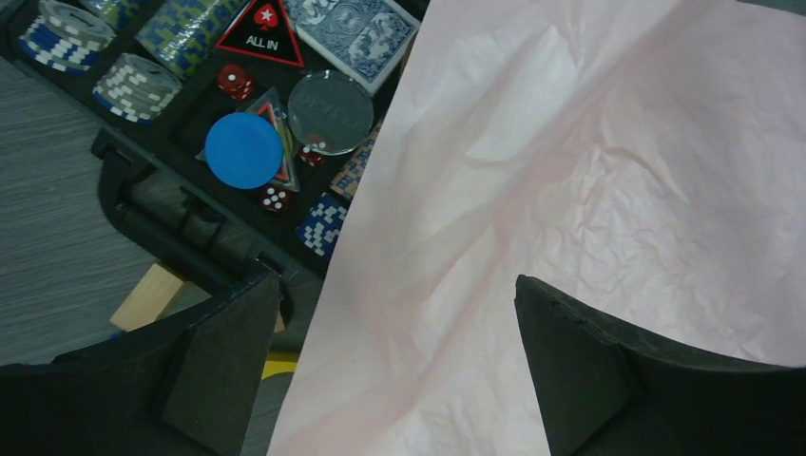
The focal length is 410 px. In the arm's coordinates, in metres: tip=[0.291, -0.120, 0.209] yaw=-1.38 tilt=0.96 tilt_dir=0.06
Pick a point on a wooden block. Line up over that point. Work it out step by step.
Wooden block: pixel (155, 294)
Spot straight below the gripper: (371, 272)
Offset right in the picture ~ -0.144 m
Offset up in the picture ~ -0.016 m
Picture right, in the arm's axes = (cos(yaw), sin(yaw)) = (cos(-1.38), sin(-1.38)) = (0.190, -0.982)
Picture up, in the arm's axes = (-sin(yaw), cos(yaw)) = (0.982, 0.190)
Move = offset right * picture right + offset up * picture up = -0.144 * (0.190, -0.982) + (-0.016) * (0.982, 0.190) = (-0.043, 0.138) m
New position = tip + move = (0.291, -0.120) + (-0.043, 0.138) = (0.248, 0.018) m
Distance to move = sqrt((-0.043)**2 + 0.138**2) = 0.145 m
Lined up before the move (within 0.02 m)? 0.145 >= 0.02, so no
